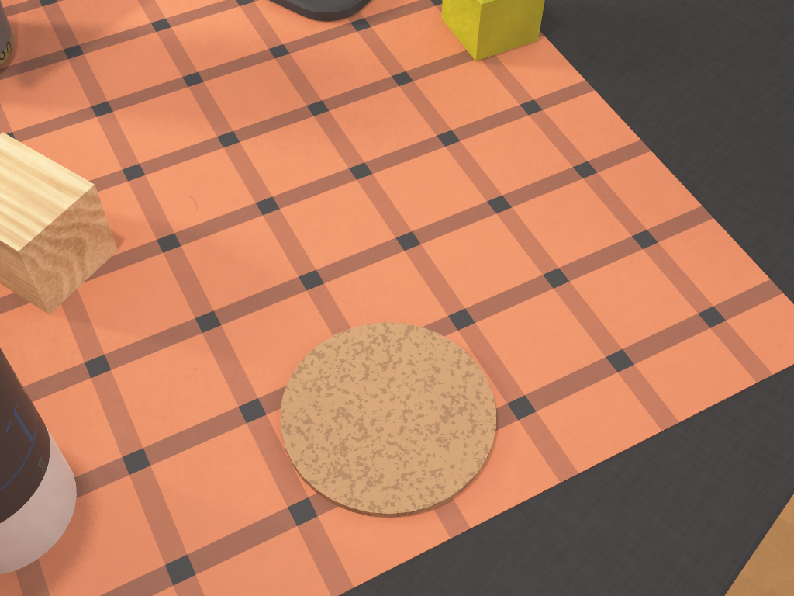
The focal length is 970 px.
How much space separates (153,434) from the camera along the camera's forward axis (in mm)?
420

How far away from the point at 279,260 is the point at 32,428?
160 mm

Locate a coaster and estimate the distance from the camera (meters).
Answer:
(388, 420), 0.421 meters

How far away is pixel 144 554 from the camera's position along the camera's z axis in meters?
0.39

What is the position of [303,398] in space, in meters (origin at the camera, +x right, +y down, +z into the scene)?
(-0.041, 0.044, 0.427)

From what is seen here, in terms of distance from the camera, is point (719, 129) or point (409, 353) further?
point (719, 129)

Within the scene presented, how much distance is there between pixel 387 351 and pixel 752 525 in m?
0.17

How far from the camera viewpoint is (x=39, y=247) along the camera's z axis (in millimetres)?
428

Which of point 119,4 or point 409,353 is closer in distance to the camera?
point 409,353

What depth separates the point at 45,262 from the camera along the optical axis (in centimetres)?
43.6

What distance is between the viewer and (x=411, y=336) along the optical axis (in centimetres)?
44.7

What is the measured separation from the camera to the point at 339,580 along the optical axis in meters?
0.38

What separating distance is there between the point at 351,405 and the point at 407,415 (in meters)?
0.03

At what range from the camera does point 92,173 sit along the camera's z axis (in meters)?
0.51

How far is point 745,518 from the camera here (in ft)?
1.32

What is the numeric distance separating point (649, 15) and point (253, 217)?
0.28 meters

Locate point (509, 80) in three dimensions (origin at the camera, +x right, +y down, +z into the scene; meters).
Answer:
(0.064, -0.125, 0.555)

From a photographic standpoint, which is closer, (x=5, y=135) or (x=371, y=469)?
(x=371, y=469)
